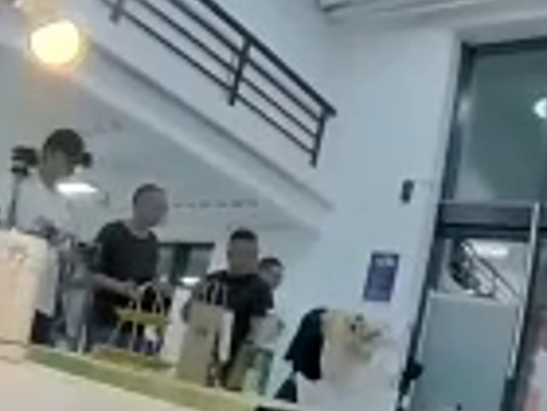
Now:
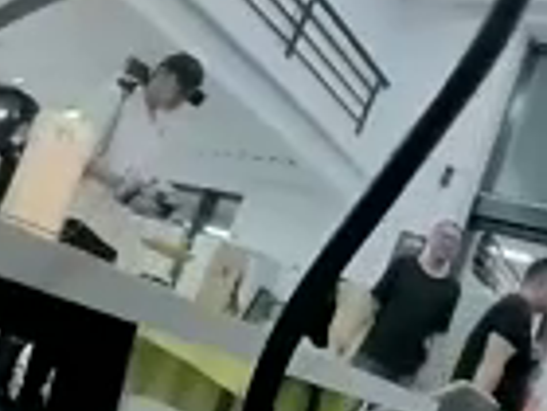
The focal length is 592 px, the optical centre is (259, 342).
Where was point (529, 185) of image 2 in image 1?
[489, 184]
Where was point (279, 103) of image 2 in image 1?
[231, 150]
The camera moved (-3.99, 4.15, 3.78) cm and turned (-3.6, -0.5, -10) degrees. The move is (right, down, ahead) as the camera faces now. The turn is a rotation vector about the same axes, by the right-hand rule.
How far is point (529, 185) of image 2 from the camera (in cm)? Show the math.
Same point in image 1: (489, 184)
Lens distortion: too large to triangulate
Depth by eye ≈ 480.3 cm
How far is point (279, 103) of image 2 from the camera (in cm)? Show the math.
Same point in image 1: (231, 150)
Lens distortion: too large to triangulate
Depth by eye ≈ 440.8 cm
